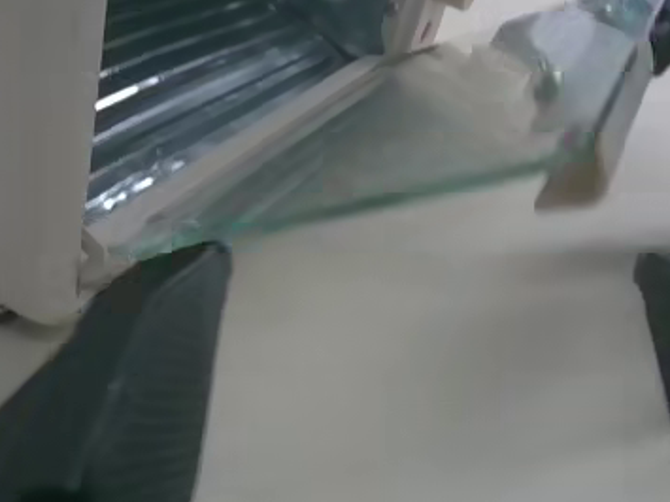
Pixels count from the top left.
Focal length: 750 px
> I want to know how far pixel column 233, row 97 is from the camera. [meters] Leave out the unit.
0.314
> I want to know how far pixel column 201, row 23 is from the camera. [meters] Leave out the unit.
0.358
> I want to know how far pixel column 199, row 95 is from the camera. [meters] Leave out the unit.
0.306
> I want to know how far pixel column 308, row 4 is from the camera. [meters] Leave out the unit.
0.407
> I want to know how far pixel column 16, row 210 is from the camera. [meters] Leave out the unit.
0.190
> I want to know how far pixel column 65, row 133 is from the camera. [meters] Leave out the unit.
0.174
